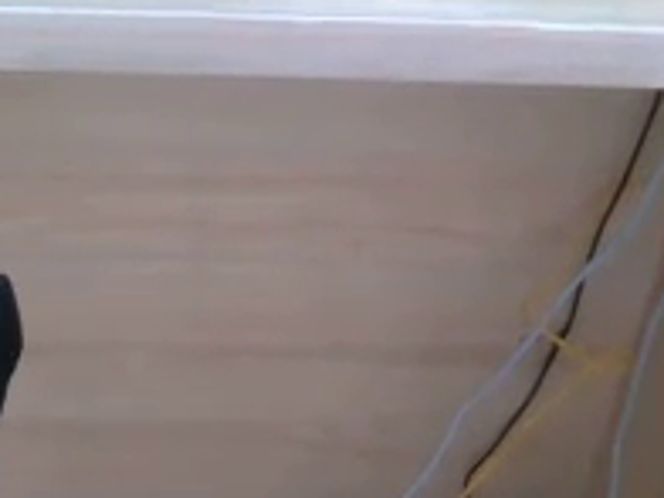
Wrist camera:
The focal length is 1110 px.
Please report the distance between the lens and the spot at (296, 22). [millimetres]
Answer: 303mm.
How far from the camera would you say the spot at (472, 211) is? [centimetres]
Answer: 92.6cm.
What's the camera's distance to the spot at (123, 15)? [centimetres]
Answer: 29.9cm.
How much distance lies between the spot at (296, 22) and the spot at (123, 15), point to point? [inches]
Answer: 1.8in.
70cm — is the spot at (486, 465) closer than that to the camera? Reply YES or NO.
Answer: NO.
